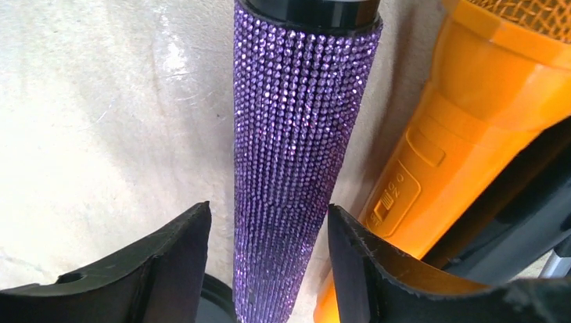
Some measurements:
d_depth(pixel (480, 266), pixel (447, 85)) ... 0.041 m
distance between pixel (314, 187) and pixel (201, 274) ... 0.057 m
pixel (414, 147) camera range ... 0.109 m
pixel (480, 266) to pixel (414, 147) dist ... 0.062 m
